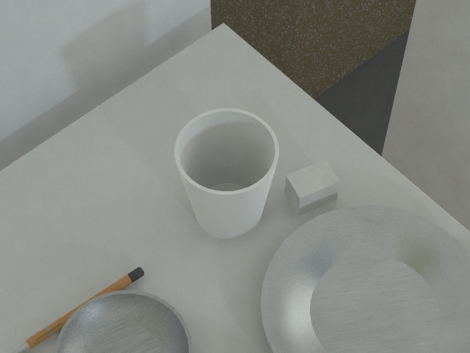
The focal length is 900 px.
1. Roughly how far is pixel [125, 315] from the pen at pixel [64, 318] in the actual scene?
The distance is about 5 centimetres.
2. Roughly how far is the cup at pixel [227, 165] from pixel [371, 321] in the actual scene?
The distance is about 18 centimetres.
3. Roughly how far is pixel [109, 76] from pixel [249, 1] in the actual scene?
The distance is about 98 centimetres.
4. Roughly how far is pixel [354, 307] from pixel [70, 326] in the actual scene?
The distance is about 23 centimetres.
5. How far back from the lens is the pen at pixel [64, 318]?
Depth: 72 centimetres.
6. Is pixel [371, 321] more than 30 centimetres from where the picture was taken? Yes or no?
yes
